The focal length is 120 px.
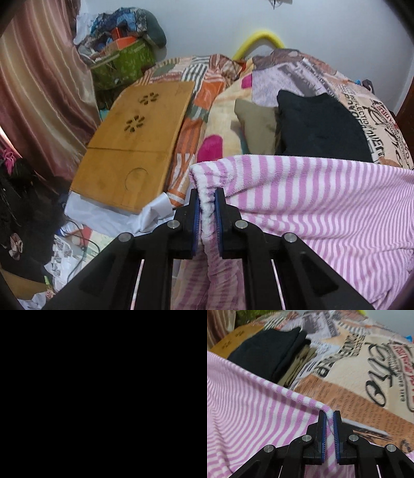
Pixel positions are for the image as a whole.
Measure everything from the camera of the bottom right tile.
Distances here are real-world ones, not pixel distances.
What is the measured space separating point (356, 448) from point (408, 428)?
24.4 centimetres

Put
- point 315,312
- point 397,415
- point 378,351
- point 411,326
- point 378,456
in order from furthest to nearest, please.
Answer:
1. point 411,326
2. point 315,312
3. point 378,351
4. point 397,415
5. point 378,456

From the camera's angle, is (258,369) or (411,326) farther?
(411,326)

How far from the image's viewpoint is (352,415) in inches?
8.82

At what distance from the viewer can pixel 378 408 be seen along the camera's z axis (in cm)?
22.7

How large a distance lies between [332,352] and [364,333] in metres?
0.201

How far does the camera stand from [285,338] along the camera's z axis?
351mm

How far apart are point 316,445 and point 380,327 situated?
23.86 inches

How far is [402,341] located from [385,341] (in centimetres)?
9.2

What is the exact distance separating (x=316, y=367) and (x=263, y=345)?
197 millimetres

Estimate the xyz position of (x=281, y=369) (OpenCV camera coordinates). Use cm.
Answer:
(-7.1, -5.8, 27.8)

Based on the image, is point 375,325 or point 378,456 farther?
point 375,325

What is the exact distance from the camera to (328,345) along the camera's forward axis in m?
0.428

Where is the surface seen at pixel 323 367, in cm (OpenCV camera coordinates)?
(3.0, -6.4, 28.6)

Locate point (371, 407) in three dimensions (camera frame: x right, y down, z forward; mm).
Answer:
(125, 30, 229)

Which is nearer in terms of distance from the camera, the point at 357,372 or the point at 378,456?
the point at 378,456

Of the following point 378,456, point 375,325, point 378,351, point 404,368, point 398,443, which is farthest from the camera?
point 375,325

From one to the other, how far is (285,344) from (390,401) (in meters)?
0.313

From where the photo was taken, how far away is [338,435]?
3.21 inches

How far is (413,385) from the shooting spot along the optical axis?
0.242 m

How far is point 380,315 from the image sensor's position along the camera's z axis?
0.961 meters

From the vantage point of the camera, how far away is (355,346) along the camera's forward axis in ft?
1.303

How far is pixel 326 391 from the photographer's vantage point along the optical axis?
253mm
